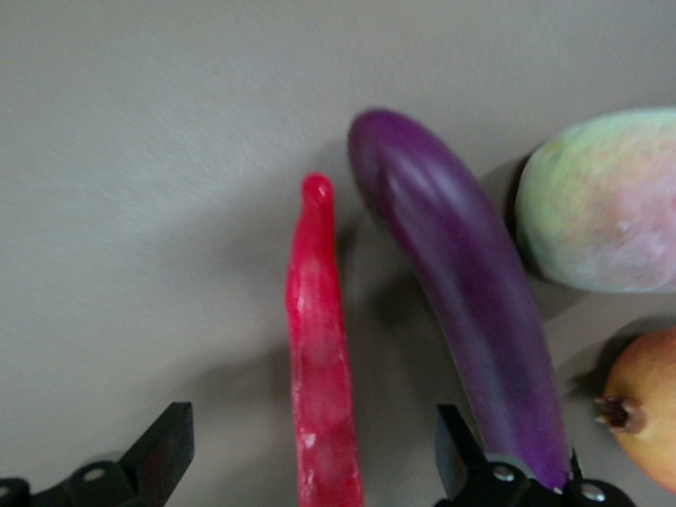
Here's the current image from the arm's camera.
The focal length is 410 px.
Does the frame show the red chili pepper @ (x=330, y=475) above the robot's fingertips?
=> No.
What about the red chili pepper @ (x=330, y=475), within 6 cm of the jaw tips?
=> Yes.
